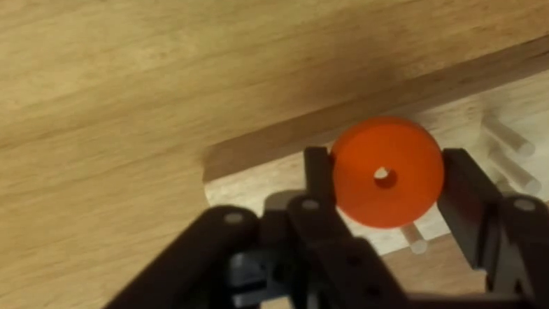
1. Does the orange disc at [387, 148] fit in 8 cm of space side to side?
Yes
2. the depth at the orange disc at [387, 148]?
~15.5 cm
